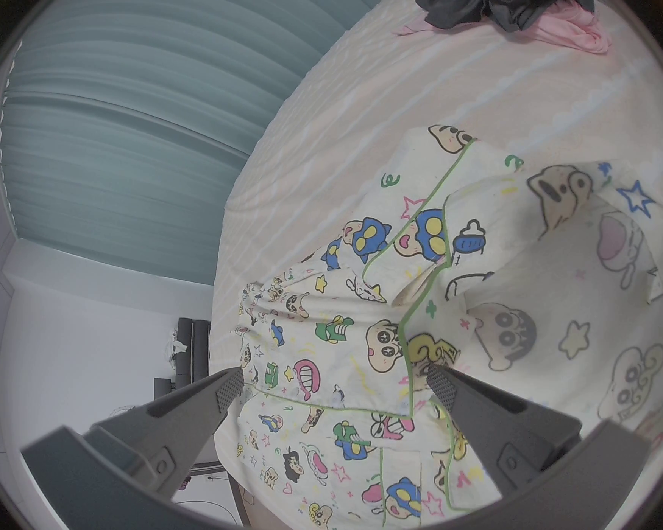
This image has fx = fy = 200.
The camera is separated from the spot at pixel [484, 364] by 98 millimetres.
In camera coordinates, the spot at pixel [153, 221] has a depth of 1264 millimetres.
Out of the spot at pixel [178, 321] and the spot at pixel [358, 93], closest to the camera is the spot at pixel [358, 93].
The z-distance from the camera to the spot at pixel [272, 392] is 262 millimetres.
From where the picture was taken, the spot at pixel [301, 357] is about 230 millimetres away.
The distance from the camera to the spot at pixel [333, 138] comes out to 314 millimetres.
